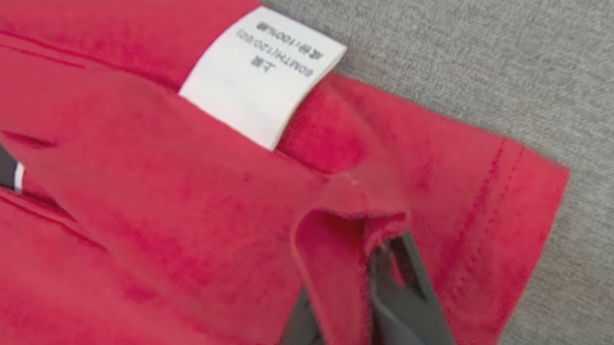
Q1. Width across the white care label at pixel <263, 74>, please. (Unit: inches) A rough figure will do.
A1. approx. 1 in

